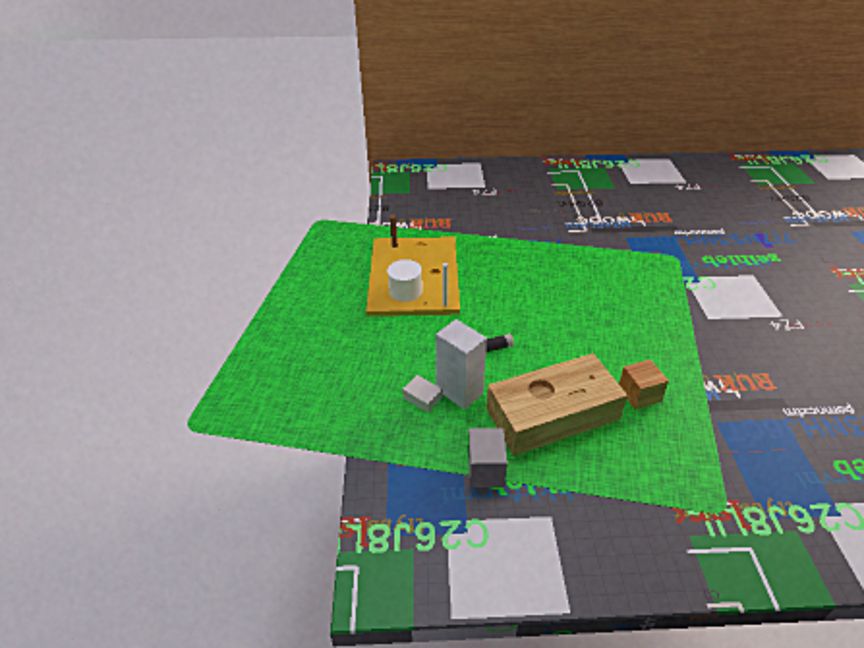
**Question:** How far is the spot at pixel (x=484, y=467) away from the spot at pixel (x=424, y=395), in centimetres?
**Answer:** About 12.8 centimetres

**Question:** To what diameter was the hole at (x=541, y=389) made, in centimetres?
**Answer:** About 2.9 centimetres

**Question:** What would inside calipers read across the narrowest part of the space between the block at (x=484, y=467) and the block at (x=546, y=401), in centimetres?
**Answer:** About 1.0 centimetres

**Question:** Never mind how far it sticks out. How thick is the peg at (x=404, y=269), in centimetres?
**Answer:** About 4.6 centimetres

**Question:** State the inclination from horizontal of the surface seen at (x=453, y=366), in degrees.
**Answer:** About 90 degrees

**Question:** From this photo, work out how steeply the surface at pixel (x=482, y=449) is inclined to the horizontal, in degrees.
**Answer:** About 0 degrees

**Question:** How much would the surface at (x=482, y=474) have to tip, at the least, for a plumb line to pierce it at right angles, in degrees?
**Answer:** About 90 degrees

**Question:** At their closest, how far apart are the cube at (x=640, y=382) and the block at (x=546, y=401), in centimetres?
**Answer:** About 2.3 centimetres

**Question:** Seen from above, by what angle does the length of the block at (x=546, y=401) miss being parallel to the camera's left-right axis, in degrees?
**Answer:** About 21 degrees

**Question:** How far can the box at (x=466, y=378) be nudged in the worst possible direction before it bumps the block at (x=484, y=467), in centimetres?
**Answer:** About 5.9 centimetres

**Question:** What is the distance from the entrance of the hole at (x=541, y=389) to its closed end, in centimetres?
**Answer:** About 1.1 centimetres

